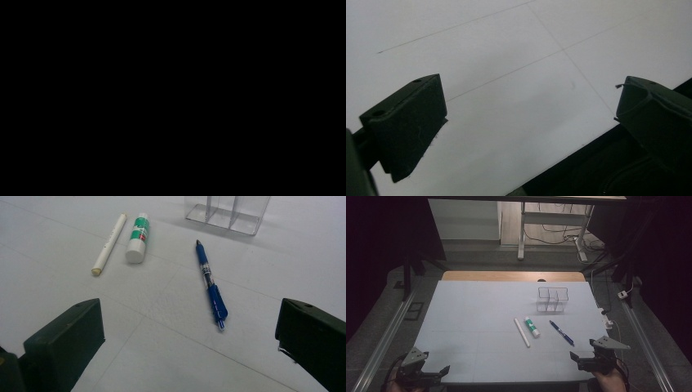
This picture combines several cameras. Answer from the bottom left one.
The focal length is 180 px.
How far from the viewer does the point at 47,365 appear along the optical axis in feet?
0.186

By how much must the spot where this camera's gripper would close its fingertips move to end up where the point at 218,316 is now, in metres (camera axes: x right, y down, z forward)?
(0.041, 0.018, 0.083)

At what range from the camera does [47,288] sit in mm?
249

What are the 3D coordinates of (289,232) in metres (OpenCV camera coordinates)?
(0.187, -0.098, 0.282)

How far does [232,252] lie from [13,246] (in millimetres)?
371

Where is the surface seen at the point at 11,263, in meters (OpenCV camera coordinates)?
(-0.259, -0.049, 0.284)

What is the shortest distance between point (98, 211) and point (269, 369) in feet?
1.289

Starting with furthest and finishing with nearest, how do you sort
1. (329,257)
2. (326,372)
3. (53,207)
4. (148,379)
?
(53,207), (329,257), (148,379), (326,372)

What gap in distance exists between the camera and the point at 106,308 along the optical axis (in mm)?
222

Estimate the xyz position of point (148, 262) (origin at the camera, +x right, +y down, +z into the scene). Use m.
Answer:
(-0.036, -0.046, 0.264)

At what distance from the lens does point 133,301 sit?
225 millimetres

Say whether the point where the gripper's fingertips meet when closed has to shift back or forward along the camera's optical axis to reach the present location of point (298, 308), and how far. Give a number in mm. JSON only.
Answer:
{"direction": "back", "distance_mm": 35}

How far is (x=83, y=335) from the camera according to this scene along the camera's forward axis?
0.073 m

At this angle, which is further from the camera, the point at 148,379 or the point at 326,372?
the point at 148,379

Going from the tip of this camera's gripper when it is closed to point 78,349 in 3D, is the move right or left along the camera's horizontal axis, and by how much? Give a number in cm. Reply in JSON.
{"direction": "left", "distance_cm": 4.6}

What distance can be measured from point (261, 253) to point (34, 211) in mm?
456

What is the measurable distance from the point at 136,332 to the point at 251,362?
0.404 feet

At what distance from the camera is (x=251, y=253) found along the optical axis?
10.21 inches

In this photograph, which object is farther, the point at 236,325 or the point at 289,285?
the point at 289,285

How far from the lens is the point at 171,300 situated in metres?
0.221

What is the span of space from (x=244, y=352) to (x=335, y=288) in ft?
0.487

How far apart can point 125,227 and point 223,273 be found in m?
0.197

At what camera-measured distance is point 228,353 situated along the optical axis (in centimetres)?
18.0

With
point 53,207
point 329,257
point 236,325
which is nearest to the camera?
point 236,325

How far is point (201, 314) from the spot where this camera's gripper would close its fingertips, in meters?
0.100

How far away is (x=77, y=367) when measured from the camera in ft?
0.228
